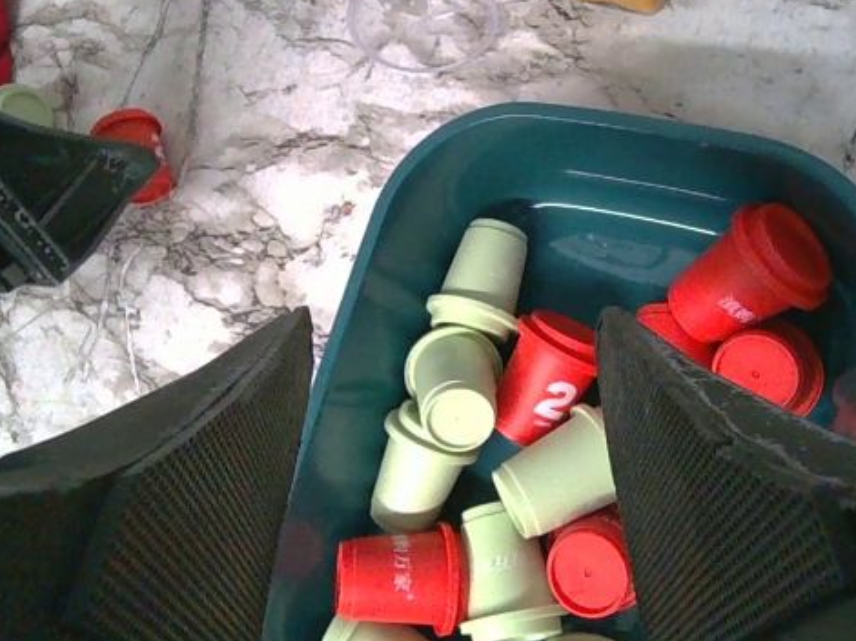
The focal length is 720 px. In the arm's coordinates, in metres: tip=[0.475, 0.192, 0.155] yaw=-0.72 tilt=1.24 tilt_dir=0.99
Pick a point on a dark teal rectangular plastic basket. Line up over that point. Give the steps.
Dark teal rectangular plastic basket: at (620, 197)
Where the gripper would land: (565, 396)
Error right in the image ~ 0.021 m
Error up in the image ~ 0.074 m
Image right, in the arm's axes = (cos(yaw), sin(yaw)) = (cos(-0.72), sin(-0.72)) = (0.752, -0.659)
Image up, in the arm's axes = (-sin(yaw), cos(yaw)) = (0.659, 0.752)
Move = error right * image right + error up * image up = 0.021 * (0.752, -0.659) + 0.074 * (0.659, 0.752) = (0.065, 0.042) m
New position = tip + move = (0.475, 0.192) + (0.065, 0.042) = (0.540, 0.234) m
Length of the move = sqrt(0.065**2 + 0.042**2) = 0.077 m
Lined up before moving (within 0.02 m)? 0.077 >= 0.02, so no
